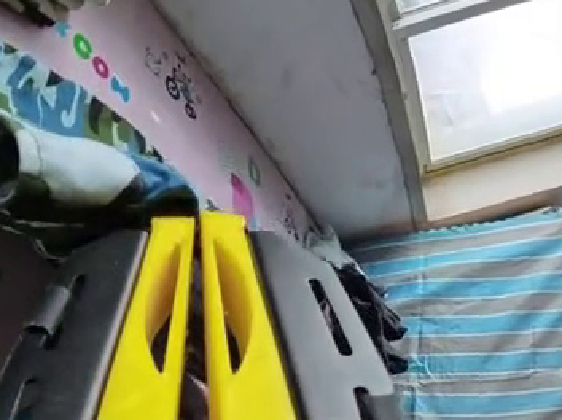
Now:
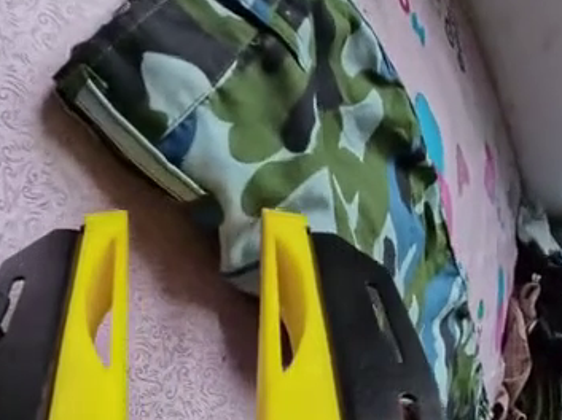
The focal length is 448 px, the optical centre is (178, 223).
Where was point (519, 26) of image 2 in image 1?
[256, 73]
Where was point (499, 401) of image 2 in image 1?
hidden
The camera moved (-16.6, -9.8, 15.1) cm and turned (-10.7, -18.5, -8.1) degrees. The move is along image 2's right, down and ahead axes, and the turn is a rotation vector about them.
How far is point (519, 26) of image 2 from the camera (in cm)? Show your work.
Same point in image 1: (256, 73)
Lens distortion: too large to triangulate
Estimated depth ≈ 83.0 cm
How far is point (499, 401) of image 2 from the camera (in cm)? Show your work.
Same point in image 1: hidden, so can't triangulate
Estimated depth ≈ 98.7 cm
